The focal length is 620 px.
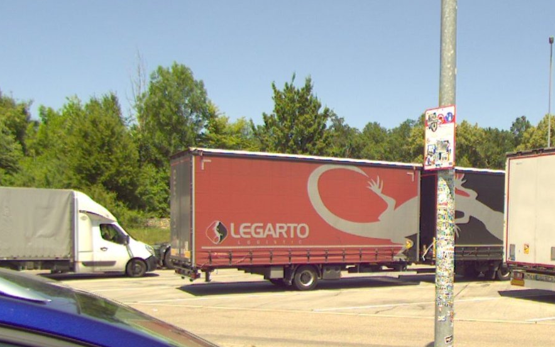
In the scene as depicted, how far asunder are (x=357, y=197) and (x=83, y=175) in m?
23.7

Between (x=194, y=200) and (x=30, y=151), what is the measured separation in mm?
29850

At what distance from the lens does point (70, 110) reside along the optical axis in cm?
4505

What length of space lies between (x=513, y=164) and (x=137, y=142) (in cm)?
3450

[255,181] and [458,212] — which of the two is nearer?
[255,181]

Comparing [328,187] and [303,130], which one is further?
[303,130]

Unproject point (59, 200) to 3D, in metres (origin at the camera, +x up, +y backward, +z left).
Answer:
(-1.02, -23.30, 7.61)

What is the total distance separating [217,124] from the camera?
4408 centimetres

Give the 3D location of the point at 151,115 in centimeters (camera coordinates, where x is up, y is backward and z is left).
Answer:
(359, -4437, 834)

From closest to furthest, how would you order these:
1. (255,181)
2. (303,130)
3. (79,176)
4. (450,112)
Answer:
1. (450,112)
2. (255,181)
3. (79,176)
4. (303,130)

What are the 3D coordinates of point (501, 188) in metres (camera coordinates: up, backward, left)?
(-0.37, -17.27, -6.44)

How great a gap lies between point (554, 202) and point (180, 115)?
37331 millimetres

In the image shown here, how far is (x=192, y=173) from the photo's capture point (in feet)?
58.7

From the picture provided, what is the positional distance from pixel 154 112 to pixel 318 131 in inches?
451

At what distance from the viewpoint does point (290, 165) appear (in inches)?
747

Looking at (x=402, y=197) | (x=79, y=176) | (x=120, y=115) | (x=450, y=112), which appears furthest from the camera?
(x=120, y=115)

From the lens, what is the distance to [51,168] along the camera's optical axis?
3923 cm

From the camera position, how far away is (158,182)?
137 ft

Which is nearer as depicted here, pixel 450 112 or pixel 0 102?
pixel 450 112

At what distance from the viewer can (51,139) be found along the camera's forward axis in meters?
43.7

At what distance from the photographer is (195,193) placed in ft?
58.7

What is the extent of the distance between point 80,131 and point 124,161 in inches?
127

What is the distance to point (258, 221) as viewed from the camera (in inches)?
728
